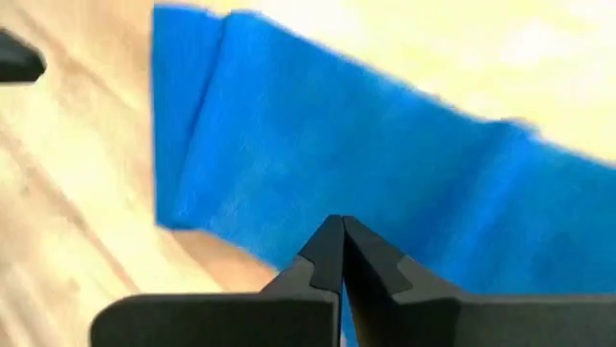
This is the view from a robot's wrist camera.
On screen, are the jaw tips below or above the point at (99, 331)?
The jaw tips appear above the point at (99, 331) in the image.
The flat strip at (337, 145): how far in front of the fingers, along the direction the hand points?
About 3.2 cm, forward only.
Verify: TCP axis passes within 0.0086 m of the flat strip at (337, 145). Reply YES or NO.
NO
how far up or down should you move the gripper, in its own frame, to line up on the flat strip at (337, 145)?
It's 2.1 cm up.
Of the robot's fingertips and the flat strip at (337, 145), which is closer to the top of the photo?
The flat strip at (337, 145) is nearer the top of the photo than the robot's fingertips.
